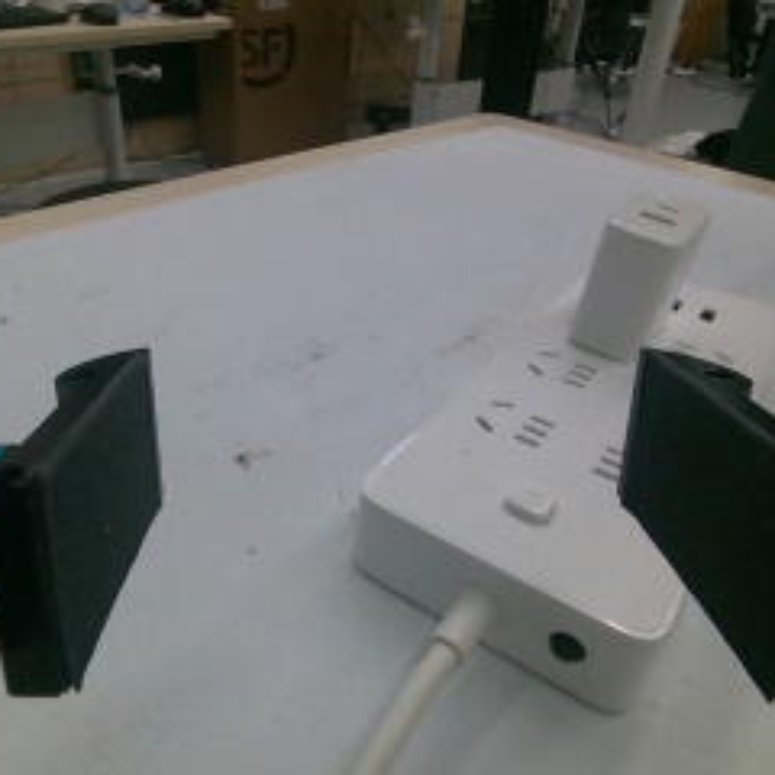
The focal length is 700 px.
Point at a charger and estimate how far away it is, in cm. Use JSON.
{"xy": [637, 276], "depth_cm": 24.6}
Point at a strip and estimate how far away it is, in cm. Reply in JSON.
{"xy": [547, 485], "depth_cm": 20.3}
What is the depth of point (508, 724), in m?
0.174
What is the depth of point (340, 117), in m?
2.793
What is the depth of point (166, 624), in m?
0.195
